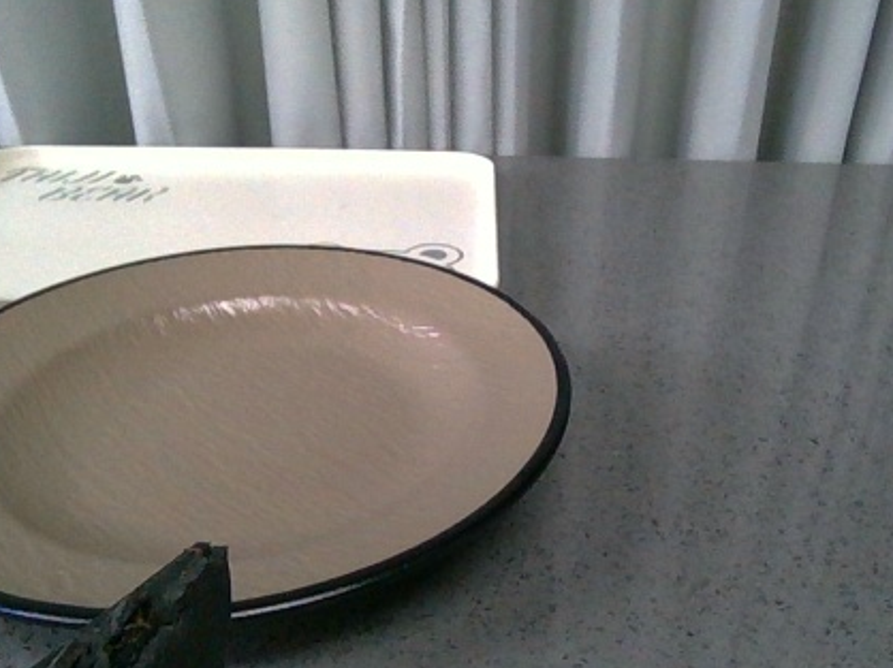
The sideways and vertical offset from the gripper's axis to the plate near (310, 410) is 7.5 cm to the left and 10.3 cm down.
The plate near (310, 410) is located 23.7 cm from the end effector's fingertips.
